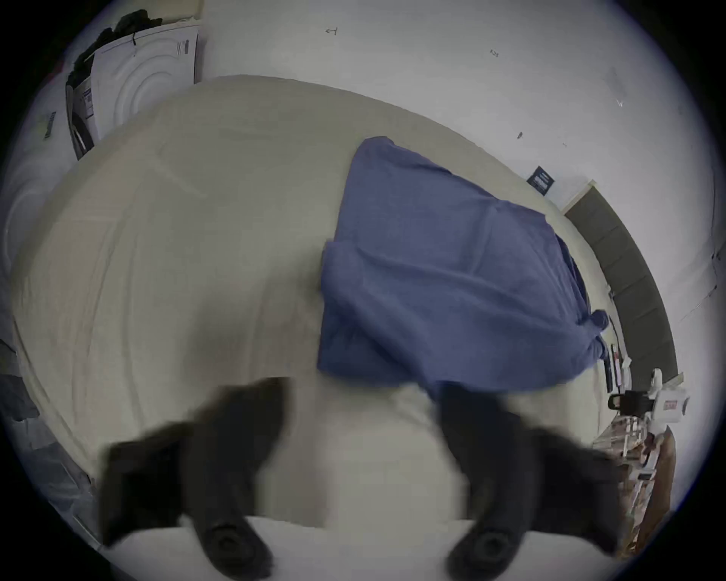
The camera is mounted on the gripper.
> Which is farther from the spot the photo was taken from, point <248, 152> or point <514, 253>?
point <514, 253>
> I'd like the distance from the camera to point <500, 173>. In cm, please.
57.8
> Could you estimate how far point <220, 263> is from the camera, in cm?
14.9
> Estimate the distance between the camera and point <341, 232>. In cm, please.
19.7
> Quick one: depth of point <188, 368>, in cm?
10.8
> If I'm looking through this camera, how far away is point <324, 119>, in cm?
33.4
